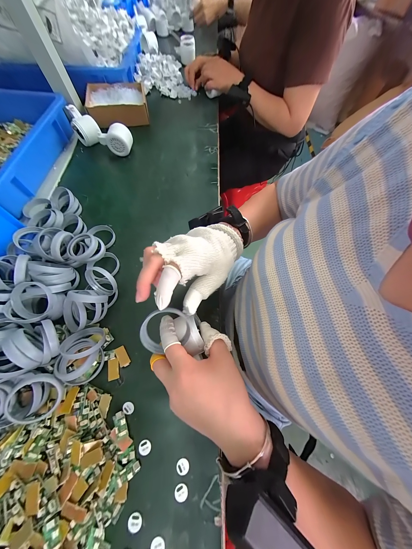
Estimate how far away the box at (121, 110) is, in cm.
54.2
